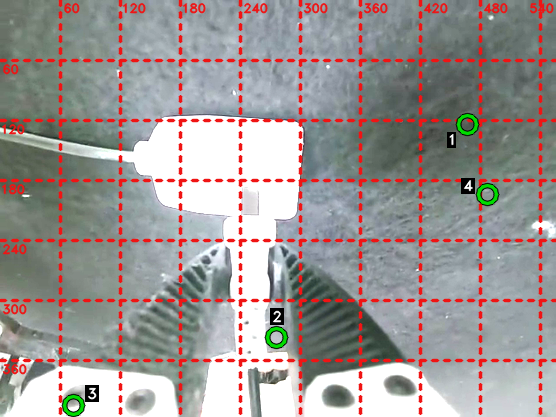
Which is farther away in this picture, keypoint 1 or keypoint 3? keypoint 1
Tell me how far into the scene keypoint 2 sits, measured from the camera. approx. 9.1 inches
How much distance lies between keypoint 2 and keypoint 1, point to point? approx. 6.2 inches
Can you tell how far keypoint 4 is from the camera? approx. 5.8 inches
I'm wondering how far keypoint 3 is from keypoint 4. approx. 5.7 inches
